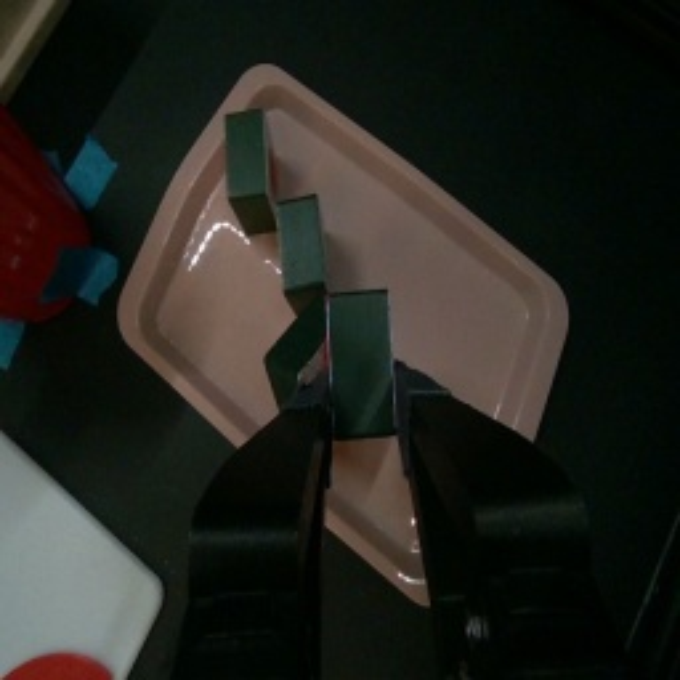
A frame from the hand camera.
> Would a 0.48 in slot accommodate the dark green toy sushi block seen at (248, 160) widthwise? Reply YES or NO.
NO.
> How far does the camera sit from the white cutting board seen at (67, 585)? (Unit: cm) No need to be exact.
It's about 22 cm away.
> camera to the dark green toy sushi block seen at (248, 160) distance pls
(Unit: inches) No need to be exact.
8 in, roughly.
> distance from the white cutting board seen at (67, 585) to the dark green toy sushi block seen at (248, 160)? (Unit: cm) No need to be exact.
I get 20 cm.
